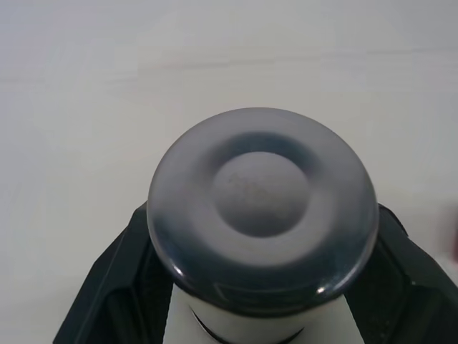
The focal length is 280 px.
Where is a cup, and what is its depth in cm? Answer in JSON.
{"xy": [262, 207], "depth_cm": 6.1}
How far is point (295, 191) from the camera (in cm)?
6.2
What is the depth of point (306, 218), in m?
0.060
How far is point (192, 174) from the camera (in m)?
0.063
